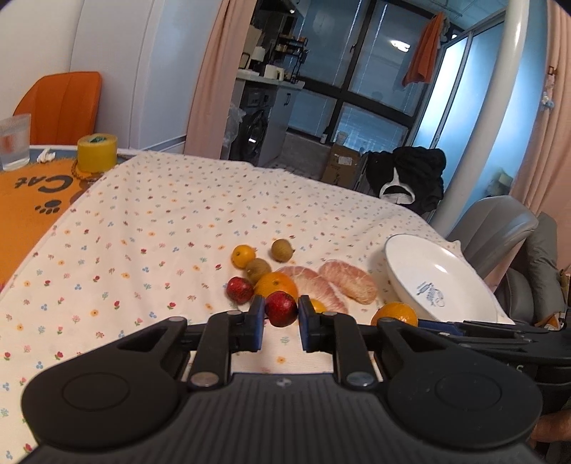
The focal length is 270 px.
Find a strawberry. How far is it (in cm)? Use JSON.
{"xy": [281, 309], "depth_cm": 13.9}
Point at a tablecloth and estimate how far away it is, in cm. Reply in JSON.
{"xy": [161, 221], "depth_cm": 31.0}
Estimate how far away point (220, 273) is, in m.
0.269
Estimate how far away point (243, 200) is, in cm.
41.0
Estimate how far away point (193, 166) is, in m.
0.475
